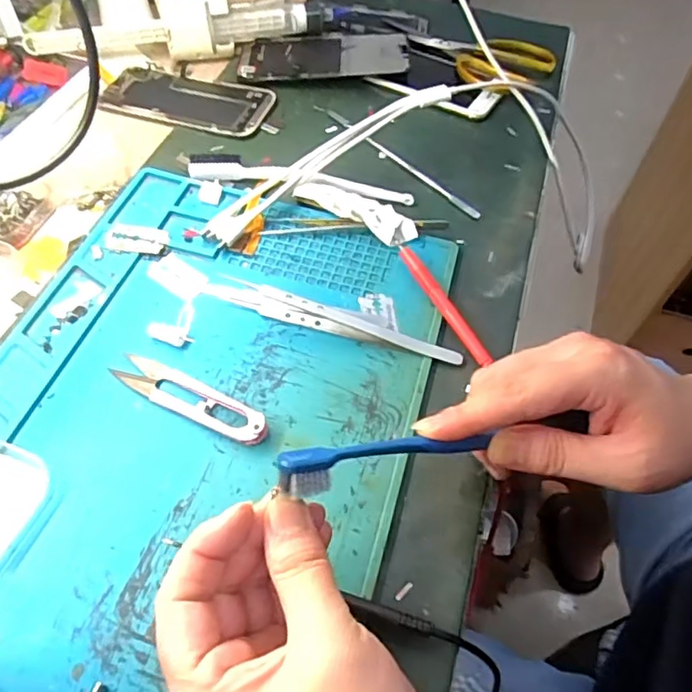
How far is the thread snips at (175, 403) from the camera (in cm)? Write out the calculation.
Edge pixels: (112, 369), (260, 443)
Physical size parallel to the image plane: about 9.4 cm
Size in the image = sqrt((260 - 112)^2 + (443 - 369)^2) = 165 px
Focal length: about 580 px
Distance from the camera = focal length * physical size / size in the image = 580 * 9.4 / 165 = 33.0 cm
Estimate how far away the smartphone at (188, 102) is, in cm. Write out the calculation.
Edge pixels: (106, 88), (269, 114)
Physical size parallel to the image plane: about 14.4 cm
Size in the image = sqrt((269 - 106)^2 + (114 - 88)^2) = 165 px
Distance from the camera = focal length * physical size / size in the image = 580 * 14.4 / 165 = 50.6 cm
